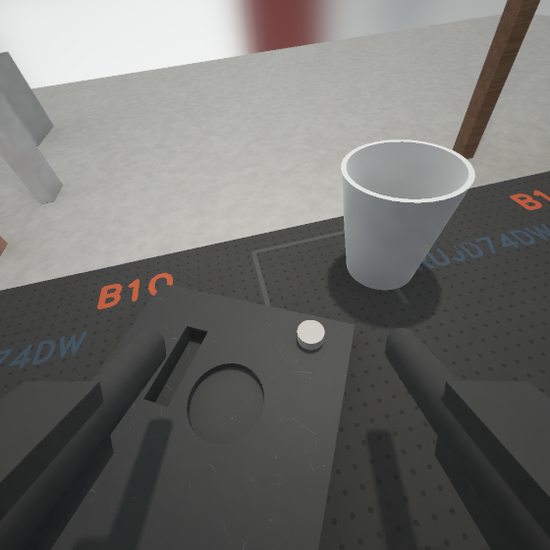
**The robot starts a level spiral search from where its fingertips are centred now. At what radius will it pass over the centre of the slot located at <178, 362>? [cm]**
6.5

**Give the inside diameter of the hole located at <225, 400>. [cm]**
4.3

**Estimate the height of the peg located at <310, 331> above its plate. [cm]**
0.8

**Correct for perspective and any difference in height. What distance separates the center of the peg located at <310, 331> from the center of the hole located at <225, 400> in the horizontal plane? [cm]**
6.1

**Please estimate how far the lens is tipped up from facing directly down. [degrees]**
43

